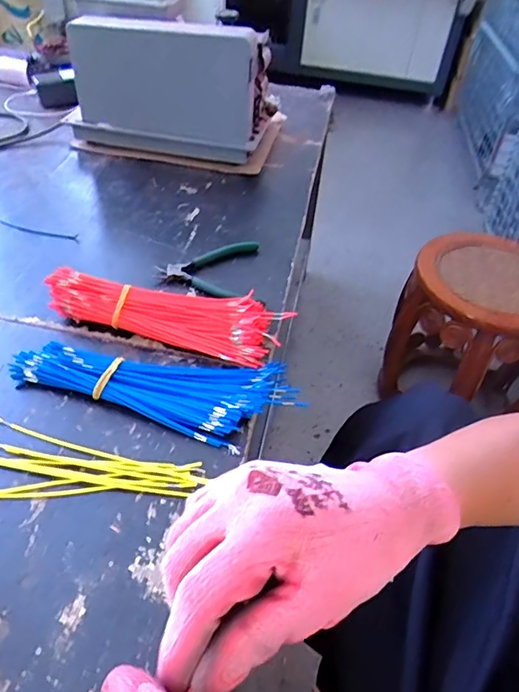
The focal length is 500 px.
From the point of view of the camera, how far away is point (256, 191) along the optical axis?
850 millimetres

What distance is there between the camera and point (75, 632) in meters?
0.354

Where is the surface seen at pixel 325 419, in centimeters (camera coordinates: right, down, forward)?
(15.7, 17.6, 118.8)

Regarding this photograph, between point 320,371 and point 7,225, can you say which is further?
point 320,371

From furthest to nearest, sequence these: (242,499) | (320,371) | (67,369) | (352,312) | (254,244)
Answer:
(352,312), (320,371), (254,244), (67,369), (242,499)

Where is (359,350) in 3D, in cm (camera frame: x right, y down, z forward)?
(27.2, 1.1, 136.1)

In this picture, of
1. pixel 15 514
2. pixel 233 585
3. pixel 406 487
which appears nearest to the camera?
pixel 233 585

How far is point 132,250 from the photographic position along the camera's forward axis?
697 mm

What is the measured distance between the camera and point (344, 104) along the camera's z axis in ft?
7.848

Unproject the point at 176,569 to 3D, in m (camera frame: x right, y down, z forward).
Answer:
(-0.034, 0.092, 0.206)

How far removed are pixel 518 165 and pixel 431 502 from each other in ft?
4.633

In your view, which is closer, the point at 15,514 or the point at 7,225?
the point at 15,514

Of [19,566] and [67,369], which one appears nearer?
[19,566]

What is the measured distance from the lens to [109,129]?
864 millimetres

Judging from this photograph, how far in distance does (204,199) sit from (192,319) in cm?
31.3

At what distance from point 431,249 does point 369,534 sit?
3.252 ft

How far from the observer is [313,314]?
55.71 inches

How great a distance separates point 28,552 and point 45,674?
0.299 ft

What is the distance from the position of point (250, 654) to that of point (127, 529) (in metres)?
0.238

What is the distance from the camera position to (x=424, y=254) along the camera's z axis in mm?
1109

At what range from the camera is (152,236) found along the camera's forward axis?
28.38 inches

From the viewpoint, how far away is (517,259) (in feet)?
3.496

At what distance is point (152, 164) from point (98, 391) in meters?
0.543
